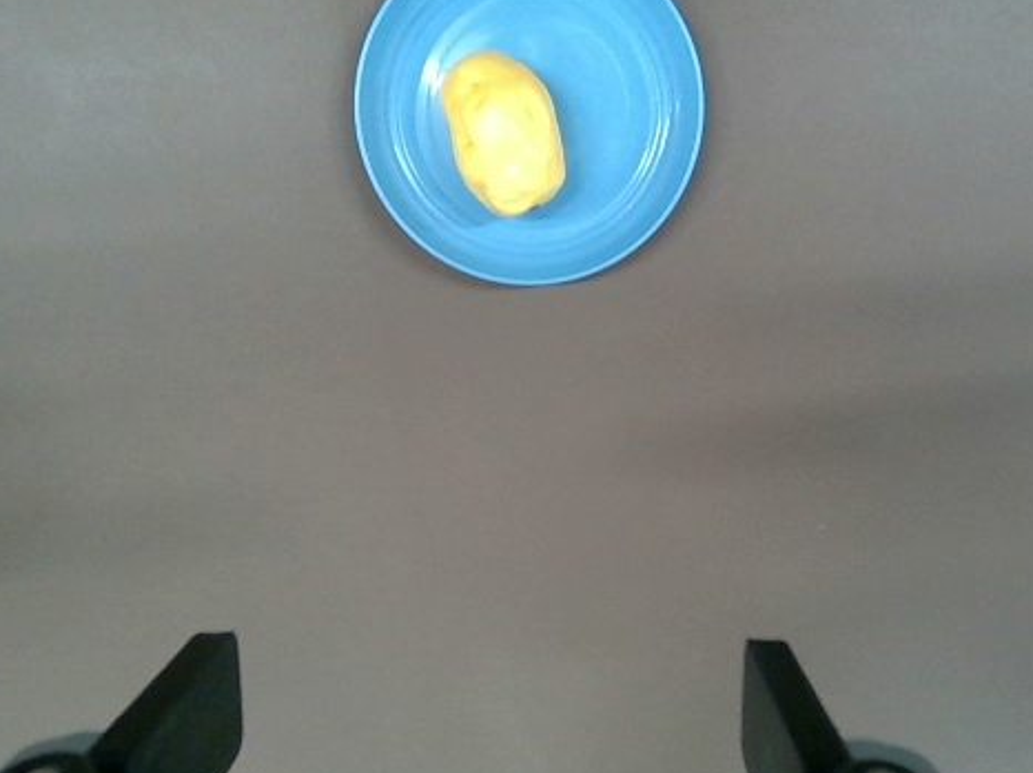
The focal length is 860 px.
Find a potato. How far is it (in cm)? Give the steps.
Pixel: (504, 136)
Opposite edges: (485, 51), (525, 212)
Span in pixels = sqrt((525 - 485)**2 + (212 - 51)**2) = 166 px
Physical span ~ 9.0 cm
Depth = focal length * physical span / span in pixels = 860 * 9.0 / 166 = 46.6 cm
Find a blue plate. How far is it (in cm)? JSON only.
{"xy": [626, 56], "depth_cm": 49.8}
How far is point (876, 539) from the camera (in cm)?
57.1
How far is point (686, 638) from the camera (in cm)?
58.2
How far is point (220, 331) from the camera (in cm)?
53.2
